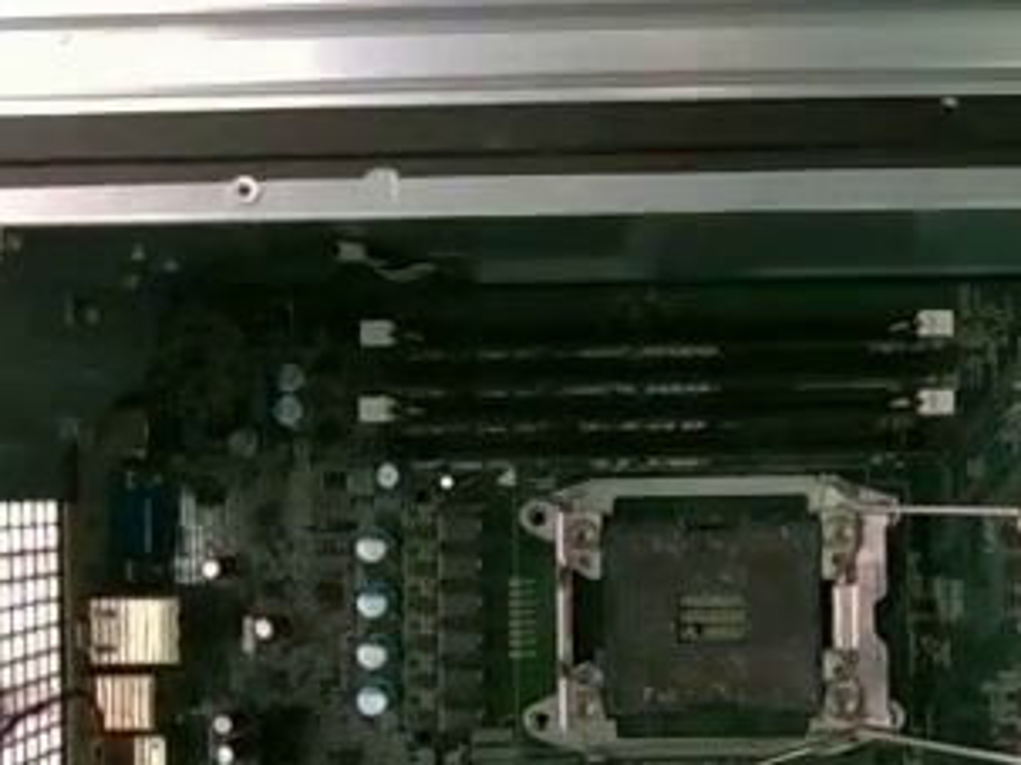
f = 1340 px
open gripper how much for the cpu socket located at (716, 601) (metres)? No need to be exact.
about 0.09 metres
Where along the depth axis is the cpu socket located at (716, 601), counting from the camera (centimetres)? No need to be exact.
about 36 centimetres
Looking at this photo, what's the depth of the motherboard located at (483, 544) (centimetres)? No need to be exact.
about 37 centimetres
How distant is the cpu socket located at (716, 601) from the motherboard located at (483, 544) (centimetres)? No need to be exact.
about 7 centimetres
